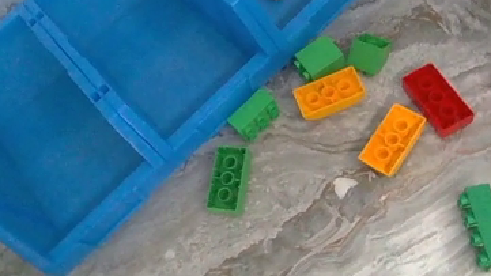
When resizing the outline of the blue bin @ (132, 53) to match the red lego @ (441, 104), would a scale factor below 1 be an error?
No

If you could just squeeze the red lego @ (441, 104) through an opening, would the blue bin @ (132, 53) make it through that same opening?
No

